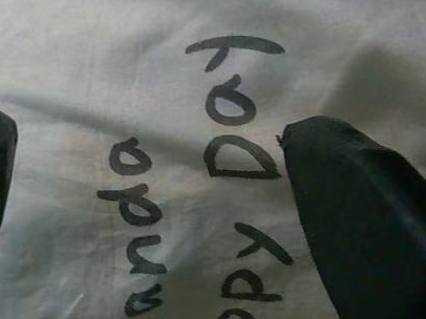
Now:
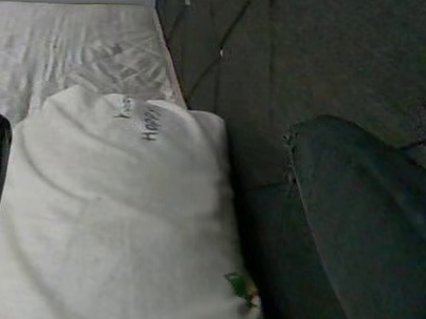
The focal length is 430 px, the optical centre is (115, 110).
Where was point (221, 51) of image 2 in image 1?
out of view
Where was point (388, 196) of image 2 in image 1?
on the gripper
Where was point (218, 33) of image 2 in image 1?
out of view
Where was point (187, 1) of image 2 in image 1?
out of view
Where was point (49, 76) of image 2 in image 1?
out of view
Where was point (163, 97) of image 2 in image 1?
out of view
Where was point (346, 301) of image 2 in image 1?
on the gripper
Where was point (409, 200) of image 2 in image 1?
on the gripper
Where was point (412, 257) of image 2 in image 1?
on the gripper
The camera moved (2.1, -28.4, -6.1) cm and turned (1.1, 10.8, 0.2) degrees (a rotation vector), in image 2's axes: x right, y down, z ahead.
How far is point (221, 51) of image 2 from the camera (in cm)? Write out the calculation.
Match in image 1: out of view, so can't triangulate
Estimated depth ≈ 67.4 cm
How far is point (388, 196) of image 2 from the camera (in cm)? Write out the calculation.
Match in image 1: it moves with the camera, so can't triangulate
Estimated depth ≈ 6.9 cm
